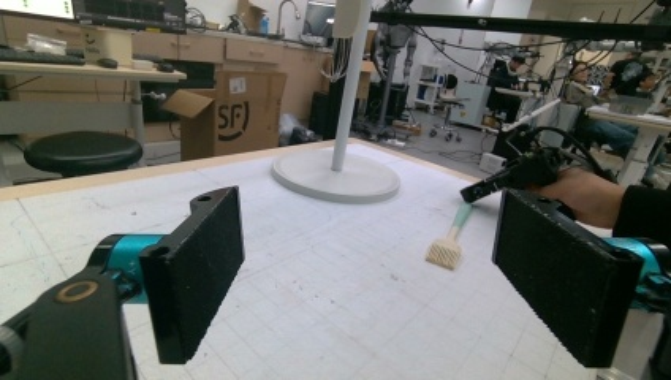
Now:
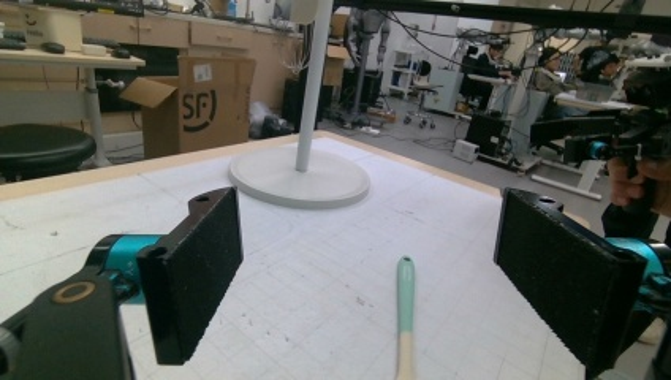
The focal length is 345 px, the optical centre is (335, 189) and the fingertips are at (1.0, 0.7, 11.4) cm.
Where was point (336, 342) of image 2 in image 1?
[374, 307]
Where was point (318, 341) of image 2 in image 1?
[359, 304]
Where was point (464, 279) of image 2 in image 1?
[488, 265]
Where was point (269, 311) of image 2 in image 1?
[316, 280]
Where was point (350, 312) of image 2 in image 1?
[385, 285]
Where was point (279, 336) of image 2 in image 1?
[325, 299]
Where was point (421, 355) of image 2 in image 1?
[449, 321]
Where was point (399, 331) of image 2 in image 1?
[429, 302]
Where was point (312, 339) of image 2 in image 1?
[354, 303]
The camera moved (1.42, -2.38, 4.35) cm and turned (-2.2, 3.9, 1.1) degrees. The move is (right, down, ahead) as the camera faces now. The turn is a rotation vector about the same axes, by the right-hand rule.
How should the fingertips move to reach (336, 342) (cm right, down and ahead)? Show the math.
Same point in image 1: (374, 307)
Lens distortion: small
Without the rotation = (374, 307) rotated by (2.2, -3.9, -1.1) degrees = (352, 291)
Disparity in y = 291 − 342 = -51 px
Pixels from centre = 291 − 189 = 102 px
Depth = (focal length × move down − pixels from centre × move ahead) ÷ disparity = (345 × (-2.38) − 102 × 4.35) ÷ (-51) = (-821.1 − 443.7) ÷ (-51) = -1264.8 ÷ (-51) = 24.8 cm
Right of the camera ≈ 0.0 cm
Down from the camera ≈ 11.1 cm
Offset = (right, down, depth) − fingertips = (0.0, 11.1, 24.8) − (1.0, 0.7, 11.4) = (-1.0, 10.4, 13.4) cm
Is that point where the fingertips would close? no
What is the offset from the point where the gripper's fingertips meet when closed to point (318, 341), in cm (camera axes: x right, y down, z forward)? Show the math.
Same point in image 1: (359, 304)
Lens distortion: small
Without the rotation = (359, 304) rotated by (2.2, -3.9, -1.1) degrees = (337, 289)
Disparity in y = 289 − 341 = -52 px
Pixels from centre = 289 − 189 = 100 px
Depth = (focal length × move down − pixels from centre × move ahead) ÷ disparity = (345 × (-2.38) − 100 × 4.35) ÷ (-52) = (-821.1 − 435) ÷ (-52) = -1256.1 ÷ (-52) = 24.2 cm
Right of the camera = (x − centre x) × depth ÷ focal length = (318 − 335) × 24.2 ÷ 345 = -1.2 cm
Down from the camera = (y − centre y) × depth ÷ focal length = (341 − 189) × 24.2 ÷ 345 = 10.7 cm
Offset = (right, down, depth) − fingertips = (-1.2, 10.7, 24.2) − (1.0, 0.7, 11.4) = (-2.2, 10.0, 12.8) cm
Is that point where the fingertips would close? no
